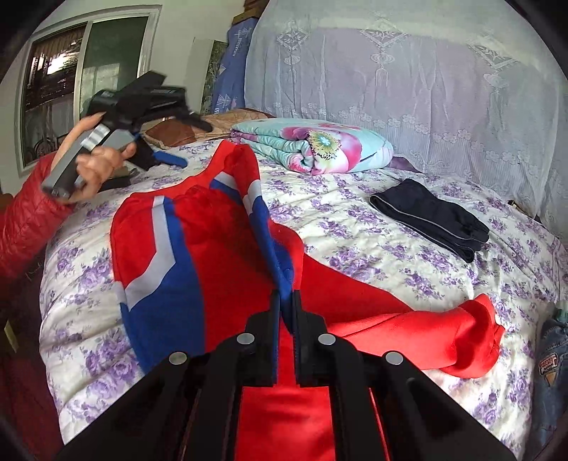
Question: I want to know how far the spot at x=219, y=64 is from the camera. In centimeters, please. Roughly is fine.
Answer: around 126 cm

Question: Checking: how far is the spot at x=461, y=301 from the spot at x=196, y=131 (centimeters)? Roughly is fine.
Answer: around 88 cm

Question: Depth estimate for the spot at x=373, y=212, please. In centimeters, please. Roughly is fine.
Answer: around 42 cm

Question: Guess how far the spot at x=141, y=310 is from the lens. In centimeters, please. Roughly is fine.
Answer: around 16 cm

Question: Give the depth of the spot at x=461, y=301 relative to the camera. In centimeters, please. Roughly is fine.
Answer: around 22 cm

